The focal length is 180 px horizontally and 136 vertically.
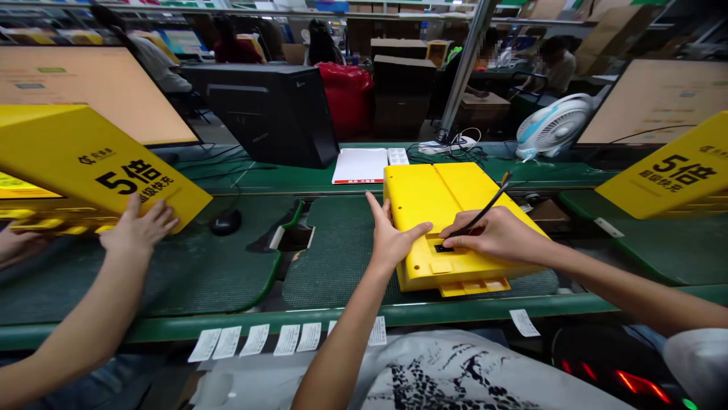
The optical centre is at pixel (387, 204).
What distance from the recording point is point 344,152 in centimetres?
79.9

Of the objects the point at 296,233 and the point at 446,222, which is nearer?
the point at 446,222

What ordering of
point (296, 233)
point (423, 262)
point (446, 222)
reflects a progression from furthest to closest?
point (296, 233)
point (446, 222)
point (423, 262)

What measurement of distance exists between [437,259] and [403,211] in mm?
119

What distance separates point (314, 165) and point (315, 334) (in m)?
0.62

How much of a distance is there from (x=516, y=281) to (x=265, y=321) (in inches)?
19.98

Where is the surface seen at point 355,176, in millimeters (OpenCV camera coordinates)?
(-109, -127, 631)

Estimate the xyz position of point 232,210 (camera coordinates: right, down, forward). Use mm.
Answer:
(-451, 25, 532)

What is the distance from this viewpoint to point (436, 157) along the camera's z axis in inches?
31.05

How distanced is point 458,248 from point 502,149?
0.88 meters

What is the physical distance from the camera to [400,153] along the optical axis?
758mm

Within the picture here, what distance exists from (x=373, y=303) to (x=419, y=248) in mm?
112

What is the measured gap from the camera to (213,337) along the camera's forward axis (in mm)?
306

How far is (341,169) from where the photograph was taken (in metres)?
0.67

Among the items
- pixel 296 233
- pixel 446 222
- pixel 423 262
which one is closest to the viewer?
pixel 423 262

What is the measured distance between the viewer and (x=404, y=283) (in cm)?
33.9

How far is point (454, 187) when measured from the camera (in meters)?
0.38

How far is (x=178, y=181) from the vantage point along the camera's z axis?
0.49 m

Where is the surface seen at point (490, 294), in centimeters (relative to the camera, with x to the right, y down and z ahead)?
(21.2, 24.8, 37.6)

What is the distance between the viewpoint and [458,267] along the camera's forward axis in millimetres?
243

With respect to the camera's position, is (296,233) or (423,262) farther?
(296,233)

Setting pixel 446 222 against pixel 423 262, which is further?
pixel 446 222

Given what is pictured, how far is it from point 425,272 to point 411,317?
183mm
